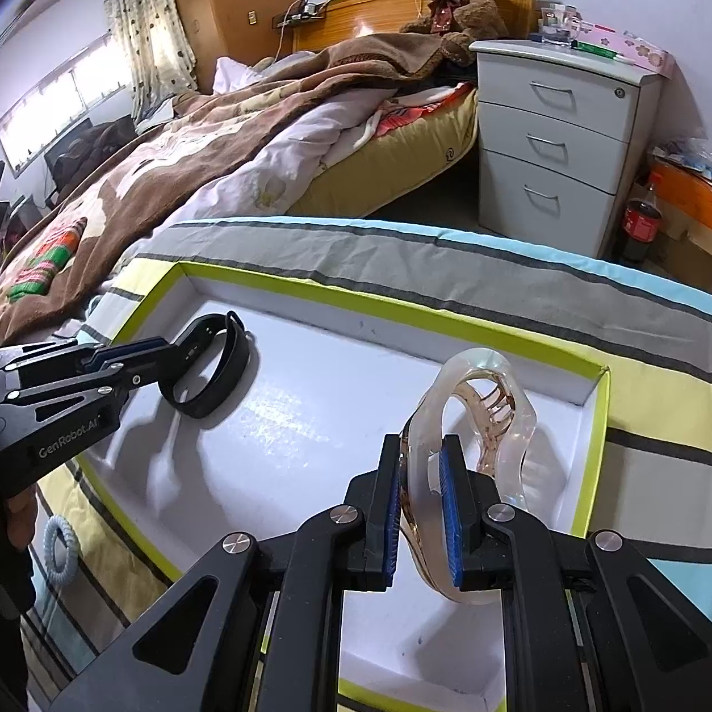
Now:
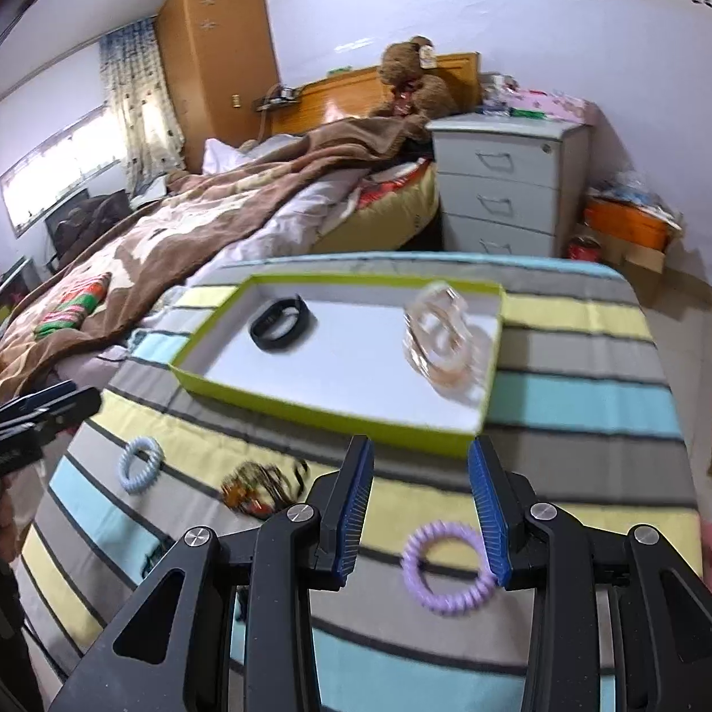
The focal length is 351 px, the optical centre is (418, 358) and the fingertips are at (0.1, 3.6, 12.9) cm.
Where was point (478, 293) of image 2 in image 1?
[558, 367]
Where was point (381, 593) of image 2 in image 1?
out of view
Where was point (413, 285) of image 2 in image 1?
[426, 319]
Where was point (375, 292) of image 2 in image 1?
[354, 318]
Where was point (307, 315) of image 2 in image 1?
[245, 345]
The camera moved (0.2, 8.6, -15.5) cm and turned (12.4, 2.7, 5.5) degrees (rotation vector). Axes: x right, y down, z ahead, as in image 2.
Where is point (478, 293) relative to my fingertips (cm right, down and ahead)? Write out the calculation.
In image 1: (558, 367)
Lens distortion: small
With the camera's turn undone = (558, 367) rotated by (-12.4, -2.7, -5.5) degrees = (546, 431)
Shift in y = 431 - 293 = 138 px
Pixels from centre = 431 - 358 = 73 px
Depth = (focal length * move down - pixels from centre * move ahead) / shift = (351 * 8.6 - 73 * (-15.5)) / 138 = (3018.6 - (-1131.5)) / 138 = 4150.1 / 138 = 30.1 cm
Right of the camera ~ 5.3 cm
Down from the camera ~ -5.8 cm
From the fingertips = (right, down, depth) - fingertips = (5.3, -5.8, 30.1) - (0.1, 3.6, 12.9) = (5.2, -9.4, 17.2) cm
Between the fingers? no
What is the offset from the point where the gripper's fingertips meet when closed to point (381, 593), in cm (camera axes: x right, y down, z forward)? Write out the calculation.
In image 1: out of view, so can't triangulate
Estimated depth ~ 15.9 cm
Right of the camera ~ -2.0 cm
Down from the camera ~ 12.8 cm
From the fingertips = (right, down, depth) - fingertips = (-2.0, 12.8, 15.9) - (0.1, 3.6, 12.9) = (-2.1, 9.2, 3.0) cm
Between the fingers? no
